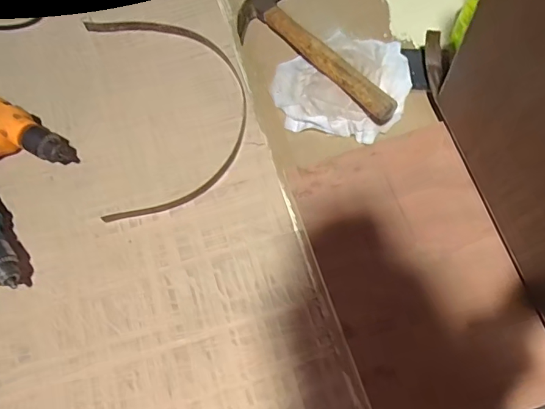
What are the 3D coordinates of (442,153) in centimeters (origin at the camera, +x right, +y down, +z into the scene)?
(22.6, -6.8, 61.2)

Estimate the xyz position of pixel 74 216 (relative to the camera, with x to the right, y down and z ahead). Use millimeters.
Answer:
(-276, 17, 646)

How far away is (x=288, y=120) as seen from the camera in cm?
67.9

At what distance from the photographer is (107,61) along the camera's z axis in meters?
0.746

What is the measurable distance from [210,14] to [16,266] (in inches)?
19.01

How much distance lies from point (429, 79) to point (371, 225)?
238 mm

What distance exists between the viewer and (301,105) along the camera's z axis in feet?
2.244

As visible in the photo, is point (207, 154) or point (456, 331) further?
point (207, 154)

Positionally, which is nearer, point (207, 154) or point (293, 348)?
point (293, 348)

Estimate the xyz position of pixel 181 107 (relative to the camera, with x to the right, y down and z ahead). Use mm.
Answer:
(-139, -148, 707)

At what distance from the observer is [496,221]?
0.576 metres

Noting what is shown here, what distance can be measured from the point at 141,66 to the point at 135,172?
0.190 m

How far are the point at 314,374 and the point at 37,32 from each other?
70.2 centimetres

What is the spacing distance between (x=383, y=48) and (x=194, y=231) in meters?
0.386

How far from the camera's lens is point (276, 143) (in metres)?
0.665

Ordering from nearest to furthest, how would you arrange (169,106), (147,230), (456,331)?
1. (456,331)
2. (147,230)
3. (169,106)

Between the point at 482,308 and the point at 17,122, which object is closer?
the point at 482,308

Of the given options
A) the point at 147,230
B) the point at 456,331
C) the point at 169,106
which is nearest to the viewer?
the point at 456,331

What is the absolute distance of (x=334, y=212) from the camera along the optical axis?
0.601 meters

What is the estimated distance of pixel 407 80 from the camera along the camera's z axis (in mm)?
665

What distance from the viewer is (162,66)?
735mm

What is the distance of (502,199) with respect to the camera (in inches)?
22.08

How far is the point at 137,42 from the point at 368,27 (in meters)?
0.377
